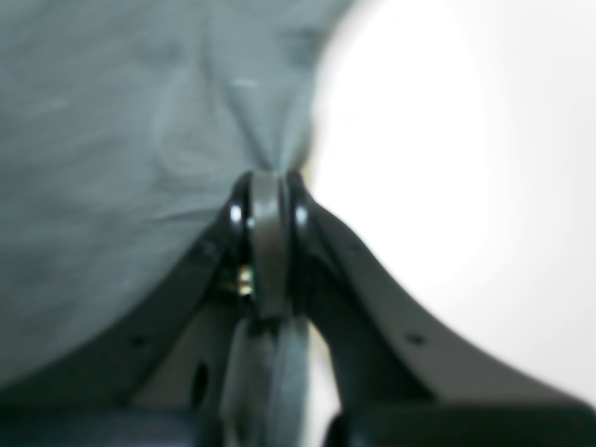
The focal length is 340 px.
Query: the depth at pixel (505, 90), in mm?
Result: 135 mm
Query: Could you tell me how far apart pixel (479, 285) and pixel (488, 228) really are, in mm?
Result: 22 mm
Query: Tell me if pixel (488, 228) is nearer to the camera than 58 mm. (Y/N)
Result: N
Query: What's the camera depth reading for pixel (586, 167), in mm?
Result: 136 mm
Query: Not the pixel distance, the real one: how far is pixel (316, 156) from pixel (456, 280), in mm?
Result: 71 mm
